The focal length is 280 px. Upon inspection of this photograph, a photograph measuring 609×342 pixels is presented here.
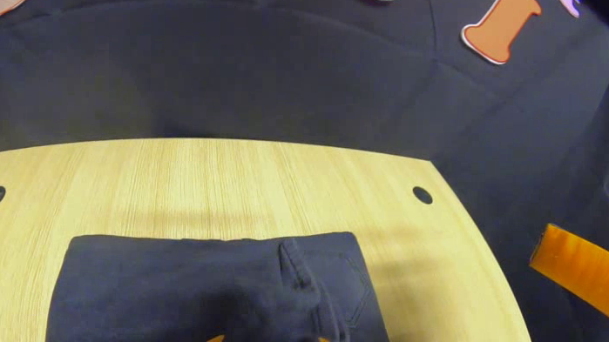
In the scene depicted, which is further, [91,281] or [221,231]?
[221,231]

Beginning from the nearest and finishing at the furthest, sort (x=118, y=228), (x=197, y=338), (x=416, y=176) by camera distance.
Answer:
1. (x=197, y=338)
2. (x=118, y=228)
3. (x=416, y=176)

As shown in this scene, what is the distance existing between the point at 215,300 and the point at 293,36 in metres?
0.399

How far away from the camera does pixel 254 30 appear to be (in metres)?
0.356

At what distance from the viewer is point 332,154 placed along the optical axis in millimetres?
520

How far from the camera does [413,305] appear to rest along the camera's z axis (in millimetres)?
324

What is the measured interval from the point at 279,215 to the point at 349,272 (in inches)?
4.89

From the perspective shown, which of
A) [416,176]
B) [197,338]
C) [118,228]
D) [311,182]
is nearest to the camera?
[197,338]

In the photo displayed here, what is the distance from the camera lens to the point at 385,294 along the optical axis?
32.2cm

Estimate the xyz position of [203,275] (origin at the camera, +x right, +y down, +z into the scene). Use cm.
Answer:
(-10.3, 11.8, 25.1)

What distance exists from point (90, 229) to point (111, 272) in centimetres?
9.4

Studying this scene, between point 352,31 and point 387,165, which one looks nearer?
point 352,31

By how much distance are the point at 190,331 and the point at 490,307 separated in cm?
51.6

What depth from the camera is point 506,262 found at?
73.2 cm

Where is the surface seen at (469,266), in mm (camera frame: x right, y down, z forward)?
(323, 185, 439)

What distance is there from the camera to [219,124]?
0.476 metres

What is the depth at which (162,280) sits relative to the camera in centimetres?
23.4

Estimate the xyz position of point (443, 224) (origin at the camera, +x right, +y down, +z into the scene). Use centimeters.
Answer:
(27.9, 10.6, 49.5)

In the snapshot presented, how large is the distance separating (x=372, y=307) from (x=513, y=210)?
0.680m

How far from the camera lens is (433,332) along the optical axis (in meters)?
0.299

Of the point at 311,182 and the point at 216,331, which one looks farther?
the point at 311,182

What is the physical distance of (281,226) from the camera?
0.345 m

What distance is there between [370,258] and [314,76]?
327 millimetres
